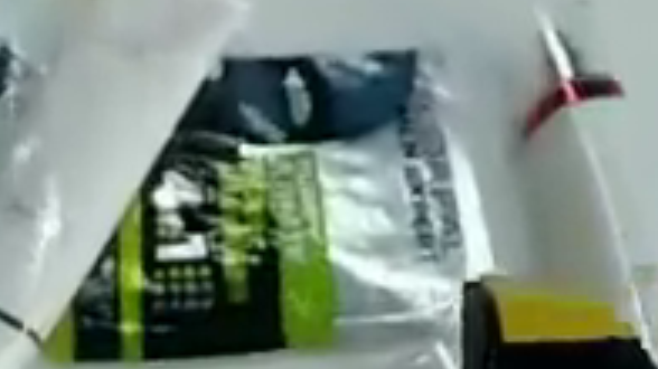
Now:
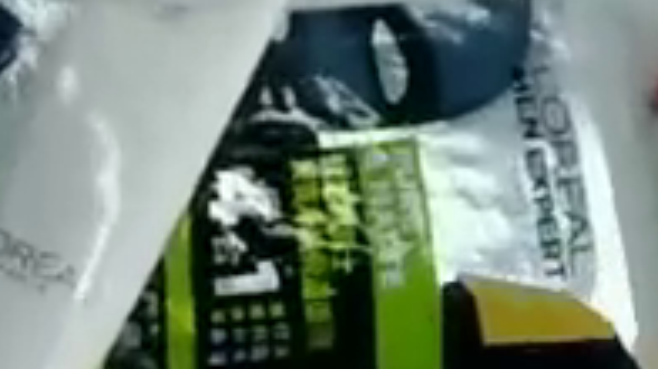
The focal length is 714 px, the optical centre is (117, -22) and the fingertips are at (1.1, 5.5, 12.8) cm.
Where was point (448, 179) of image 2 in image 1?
[340, 183]
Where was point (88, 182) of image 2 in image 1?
[68, 171]
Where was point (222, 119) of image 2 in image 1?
[166, 133]
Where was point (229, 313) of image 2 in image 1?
[168, 272]
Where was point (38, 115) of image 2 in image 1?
[31, 124]
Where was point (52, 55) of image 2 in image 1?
[43, 81]
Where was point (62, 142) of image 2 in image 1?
[49, 142]
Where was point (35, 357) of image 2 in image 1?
[25, 291]
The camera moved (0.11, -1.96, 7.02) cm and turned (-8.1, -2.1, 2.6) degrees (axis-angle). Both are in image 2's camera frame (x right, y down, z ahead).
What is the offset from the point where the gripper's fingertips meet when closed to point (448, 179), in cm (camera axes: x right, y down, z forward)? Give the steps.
Same point in image 1: (340, 183)
Lens distortion: large, but it has little effect on this depth
Without the rotation = (340, 183) rotated by (8.1, 2.1, -2.6) degrees = (369, 69)
Shift in y = 69 − 179 = -110 px
Pixels from centre = 69 − (-22) = 91 px
Depth = (focal length × move down − pixels from centre × move ahead) / shift = (714 × (-1.96) − 91 × 7.02) / (-110) = (-1399.44 − 638.82) / (-110) = -2038.26 / (-110) = 18.5 cm
Right of the camera ≈ 9.6 cm
Down from the camera ≈ 5.8 cm
Offset = (right, down, depth) − fingertips = (9.6, 5.8, 18.5) − (1.1, 5.5, 12.8) = (8.5, 0.3, 5.7) cm
Between the fingers? no
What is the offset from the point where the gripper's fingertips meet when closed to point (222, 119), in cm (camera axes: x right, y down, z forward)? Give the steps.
Same point in image 1: (166, 133)
Lens distortion: small
Without the rotation = (166, 133) rotated by (8.1, 2.1, -2.6) degrees = (196, 27)
Shift in y = 27 − 119 = -92 px
Pixels from centre = 27 − (-22) = 49 px
Depth = (focal length × move down − pixels from centre × move ahead) / shift = (714 × (-1.96) − 49 × 7.02) / (-92) = (-1399.44 − 343.98) / (-92) = -1743.42 / (-92) = 19.0 cm
Right of the camera = (x − centre x) × depth / focal length = (222 − 117) × 19.0 / 714 = 2.8 cm
Down from the camera = (y − centre y) × depth / focal length = (119 − (-22)) × 19.0 / 714 = 3.8 cm
Offset = (right, down, depth) − fingertips = (2.8, 3.8, 19.0) − (1.1, 5.5, 12.8) = (1.7, -1.7, 6.2) cm
Between the fingers? no
